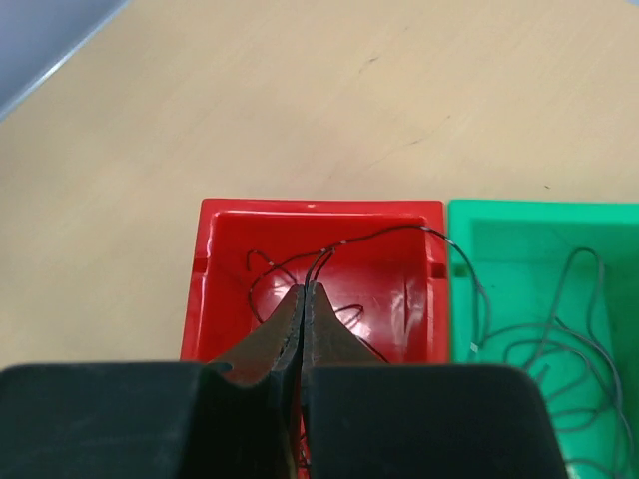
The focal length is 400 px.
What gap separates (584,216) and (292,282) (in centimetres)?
16.4

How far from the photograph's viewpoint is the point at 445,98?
0.953ft

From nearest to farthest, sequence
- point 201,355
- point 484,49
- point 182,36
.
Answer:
point 201,355
point 484,49
point 182,36

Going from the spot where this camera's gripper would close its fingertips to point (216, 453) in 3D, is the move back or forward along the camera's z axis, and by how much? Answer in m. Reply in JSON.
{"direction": "back", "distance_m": 0.112}

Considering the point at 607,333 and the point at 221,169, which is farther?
the point at 221,169

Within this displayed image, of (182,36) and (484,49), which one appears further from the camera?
(182,36)

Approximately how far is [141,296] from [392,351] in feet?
0.560

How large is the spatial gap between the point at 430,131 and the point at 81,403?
0.286 m

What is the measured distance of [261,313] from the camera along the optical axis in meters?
0.253

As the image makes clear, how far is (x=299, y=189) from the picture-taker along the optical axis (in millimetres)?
280

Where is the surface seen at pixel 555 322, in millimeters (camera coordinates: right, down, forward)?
(140, 48, 234)

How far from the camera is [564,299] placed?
0.775ft

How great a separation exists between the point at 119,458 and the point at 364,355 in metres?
0.056

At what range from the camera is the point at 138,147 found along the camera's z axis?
30.3 centimetres

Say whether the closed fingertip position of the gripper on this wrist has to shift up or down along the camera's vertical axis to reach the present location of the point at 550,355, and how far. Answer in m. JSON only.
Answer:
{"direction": "down", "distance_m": 0.047}

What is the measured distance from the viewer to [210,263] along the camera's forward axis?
0.616 ft

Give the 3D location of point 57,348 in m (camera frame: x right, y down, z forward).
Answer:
(-0.177, 0.071, 0.261)

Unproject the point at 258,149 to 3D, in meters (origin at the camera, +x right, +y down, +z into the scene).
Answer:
(-0.047, -0.069, 0.293)

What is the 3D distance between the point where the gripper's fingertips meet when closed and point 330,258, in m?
0.092

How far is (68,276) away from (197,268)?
0.150 m

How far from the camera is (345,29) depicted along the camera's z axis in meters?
0.318

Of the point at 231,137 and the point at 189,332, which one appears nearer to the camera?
the point at 189,332

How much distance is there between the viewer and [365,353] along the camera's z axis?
0.080m

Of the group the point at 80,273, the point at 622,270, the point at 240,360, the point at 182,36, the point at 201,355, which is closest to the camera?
the point at 240,360

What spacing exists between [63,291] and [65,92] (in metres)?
0.172

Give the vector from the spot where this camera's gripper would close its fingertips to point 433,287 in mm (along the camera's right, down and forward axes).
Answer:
(55, 1, 26)

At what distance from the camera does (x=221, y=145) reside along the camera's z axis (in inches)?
11.68
